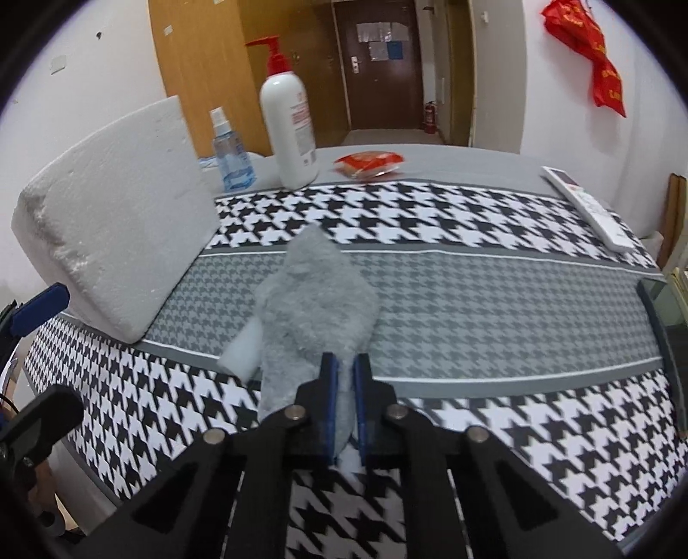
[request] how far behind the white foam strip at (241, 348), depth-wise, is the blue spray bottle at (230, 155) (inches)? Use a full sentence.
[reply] The camera's distance to the blue spray bottle at (230, 155) is greater than its distance to the white foam strip at (241, 348) by 6.4in.
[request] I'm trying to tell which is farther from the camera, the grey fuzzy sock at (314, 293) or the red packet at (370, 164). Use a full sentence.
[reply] Of the pair the grey fuzzy sock at (314, 293) and the red packet at (370, 164), the one farther out is the red packet.
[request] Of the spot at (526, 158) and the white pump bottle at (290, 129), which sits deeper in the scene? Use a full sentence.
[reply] Checking the spot at (526, 158) against the white pump bottle at (290, 129), the farther from the camera turns out to be the spot at (526, 158).
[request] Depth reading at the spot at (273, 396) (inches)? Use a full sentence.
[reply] The spot at (273, 396) appears at a camera distance of 5.0in.
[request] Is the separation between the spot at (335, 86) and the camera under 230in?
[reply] yes
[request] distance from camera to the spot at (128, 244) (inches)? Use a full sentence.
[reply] Relative to the camera, the spot at (128, 244) sits at a depth of 6.0in.
